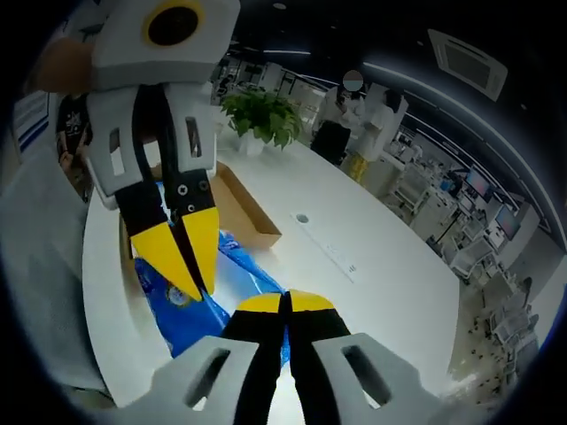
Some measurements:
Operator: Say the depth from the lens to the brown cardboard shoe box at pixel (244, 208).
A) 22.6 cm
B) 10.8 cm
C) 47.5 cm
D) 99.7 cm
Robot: C
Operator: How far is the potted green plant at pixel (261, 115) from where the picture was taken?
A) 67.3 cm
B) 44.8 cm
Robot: A
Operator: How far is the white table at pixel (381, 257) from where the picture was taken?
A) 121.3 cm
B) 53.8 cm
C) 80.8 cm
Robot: B
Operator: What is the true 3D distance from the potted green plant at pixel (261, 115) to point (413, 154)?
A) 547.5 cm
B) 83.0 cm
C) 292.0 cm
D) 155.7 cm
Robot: A
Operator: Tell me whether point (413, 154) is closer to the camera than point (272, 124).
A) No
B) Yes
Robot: A
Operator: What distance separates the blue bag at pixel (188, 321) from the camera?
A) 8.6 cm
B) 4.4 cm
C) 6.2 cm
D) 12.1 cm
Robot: A
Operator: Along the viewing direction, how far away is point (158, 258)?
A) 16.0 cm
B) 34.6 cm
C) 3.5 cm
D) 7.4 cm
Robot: D
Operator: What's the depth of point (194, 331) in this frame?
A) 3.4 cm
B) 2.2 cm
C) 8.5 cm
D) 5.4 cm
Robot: C
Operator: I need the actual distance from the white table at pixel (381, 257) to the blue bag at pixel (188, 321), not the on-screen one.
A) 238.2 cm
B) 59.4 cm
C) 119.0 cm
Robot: B
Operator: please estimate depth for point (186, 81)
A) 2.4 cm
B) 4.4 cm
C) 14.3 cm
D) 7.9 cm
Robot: D
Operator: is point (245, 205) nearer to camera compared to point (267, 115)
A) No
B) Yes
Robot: B
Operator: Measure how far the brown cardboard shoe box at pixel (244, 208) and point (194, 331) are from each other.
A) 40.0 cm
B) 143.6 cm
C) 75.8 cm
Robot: A
